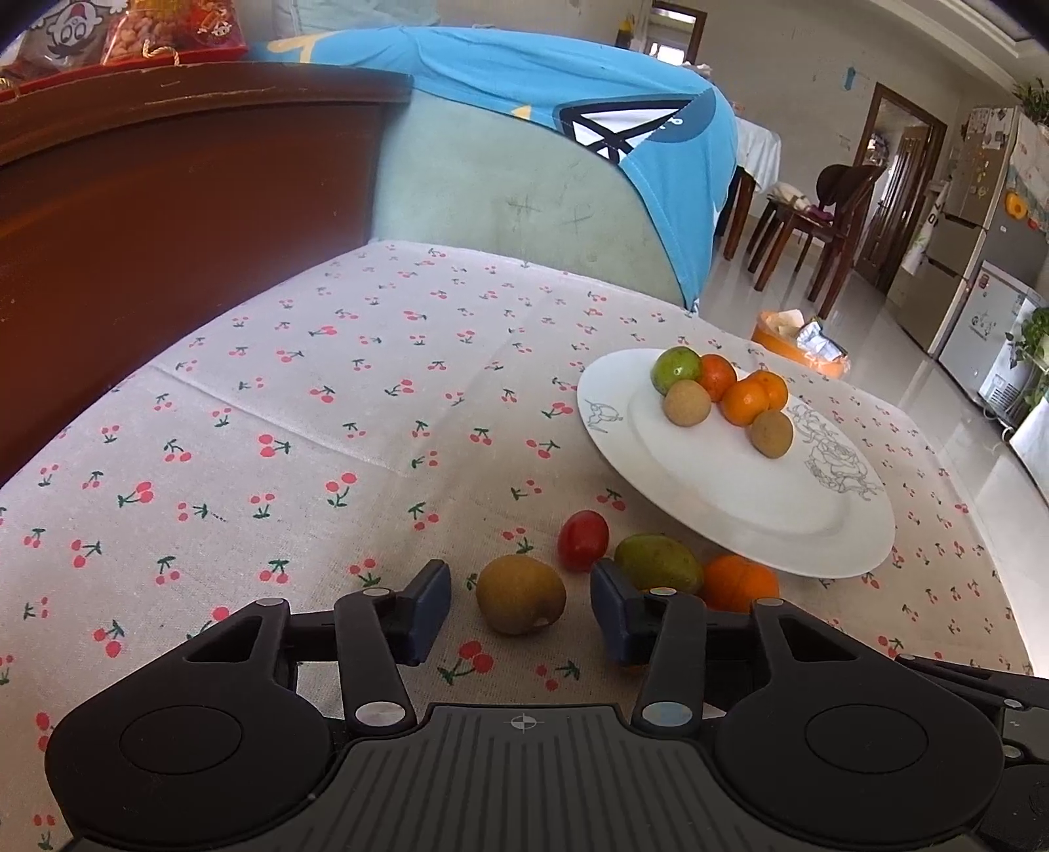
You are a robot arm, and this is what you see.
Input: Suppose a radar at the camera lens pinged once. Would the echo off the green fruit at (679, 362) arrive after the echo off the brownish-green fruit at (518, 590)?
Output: Yes.
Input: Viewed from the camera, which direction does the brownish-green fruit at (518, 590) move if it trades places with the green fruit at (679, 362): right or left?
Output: Right.
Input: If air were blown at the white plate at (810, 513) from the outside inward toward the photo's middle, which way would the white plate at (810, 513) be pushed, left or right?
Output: Left.
